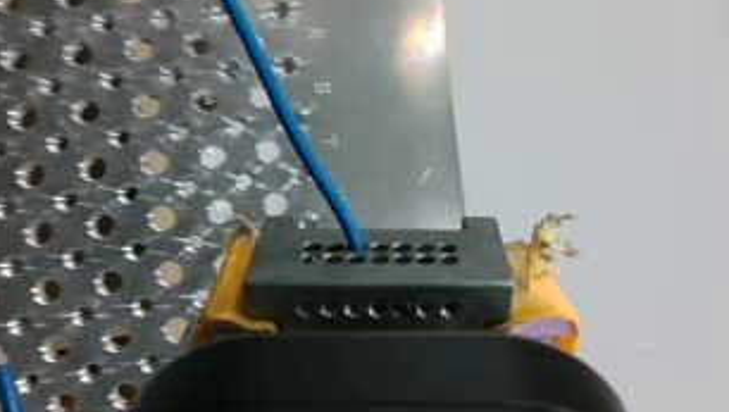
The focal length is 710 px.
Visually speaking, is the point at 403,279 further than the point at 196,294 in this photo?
No

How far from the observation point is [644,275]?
0.29 meters

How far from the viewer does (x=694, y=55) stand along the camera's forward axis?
297 millimetres

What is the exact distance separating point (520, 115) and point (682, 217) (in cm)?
8.2

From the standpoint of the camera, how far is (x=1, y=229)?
9.69 inches

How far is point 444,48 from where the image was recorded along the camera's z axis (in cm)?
27.7

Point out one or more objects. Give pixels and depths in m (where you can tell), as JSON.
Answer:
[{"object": "perforated table", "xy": [20, 139], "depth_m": 0.248}, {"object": "blue cable", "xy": [268, 79]}, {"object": "black connector", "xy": [375, 265], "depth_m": 0.117}]

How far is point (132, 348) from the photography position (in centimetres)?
25.3

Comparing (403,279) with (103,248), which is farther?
(103,248)

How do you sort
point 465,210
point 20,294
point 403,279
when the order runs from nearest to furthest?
1. point 403,279
2. point 20,294
3. point 465,210

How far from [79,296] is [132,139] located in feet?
0.19

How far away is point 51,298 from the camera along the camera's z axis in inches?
9.81

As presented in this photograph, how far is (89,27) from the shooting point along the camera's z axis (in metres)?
0.25

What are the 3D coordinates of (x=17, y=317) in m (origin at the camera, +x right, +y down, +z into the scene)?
(-0.119, 0.038, 0.247)

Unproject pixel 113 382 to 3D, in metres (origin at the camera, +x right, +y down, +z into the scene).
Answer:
(-0.088, 0.062, 0.252)

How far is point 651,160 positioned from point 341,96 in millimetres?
131

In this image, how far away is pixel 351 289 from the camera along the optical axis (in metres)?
0.11

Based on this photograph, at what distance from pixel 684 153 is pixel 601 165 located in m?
0.04
